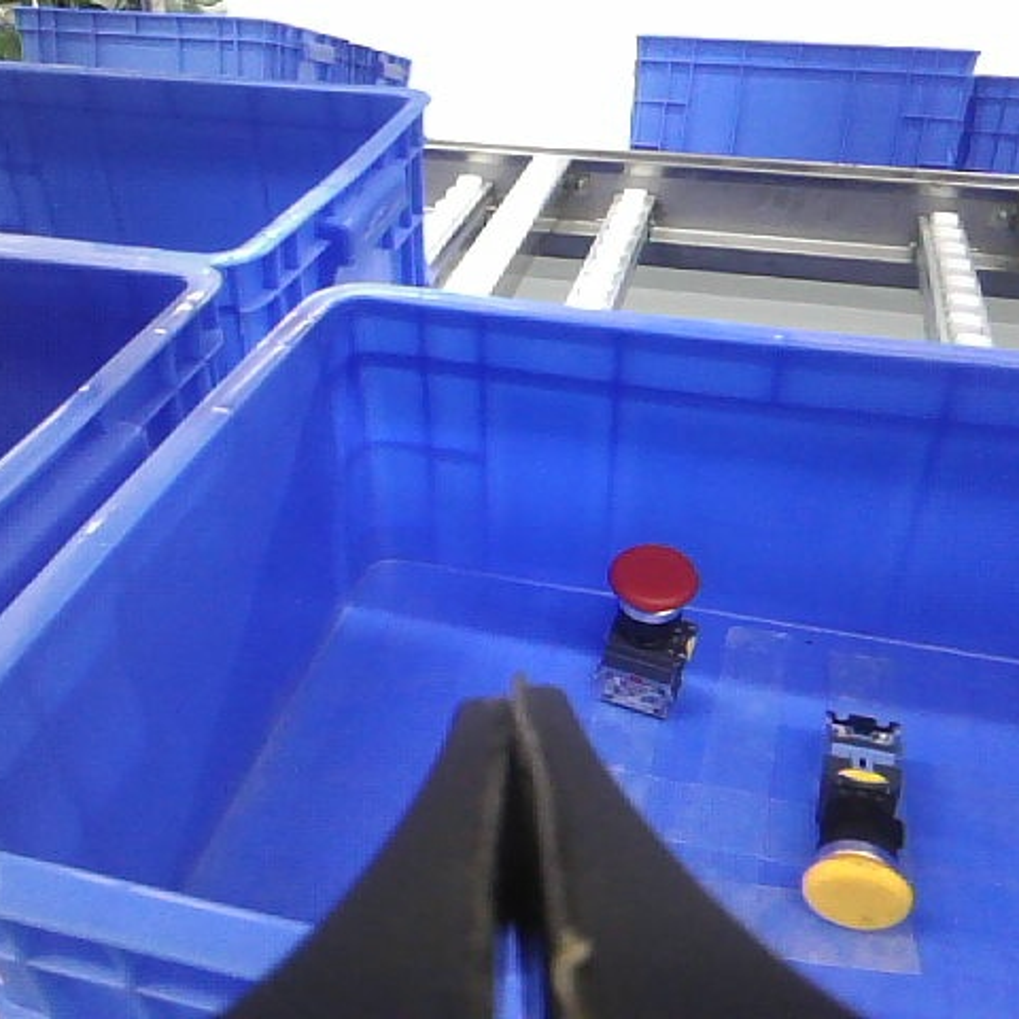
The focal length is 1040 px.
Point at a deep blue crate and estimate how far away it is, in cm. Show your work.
Position in the image: (722, 96)
Endpoints: (635, 94), (964, 109)
Size in pixels = √((964 − 635)² + (109 − 94)²) = 329 px
Actual size ≈ 34.7 cm
Depth = focal length × actual size ÷ size in pixels = 1040 × 34.7 ÷ 329 = 109.7 cm
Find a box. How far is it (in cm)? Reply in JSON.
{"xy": [166, 763], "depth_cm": 36.5}
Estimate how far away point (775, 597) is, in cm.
49.3
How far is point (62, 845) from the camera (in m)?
0.310
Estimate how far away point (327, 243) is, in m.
0.580
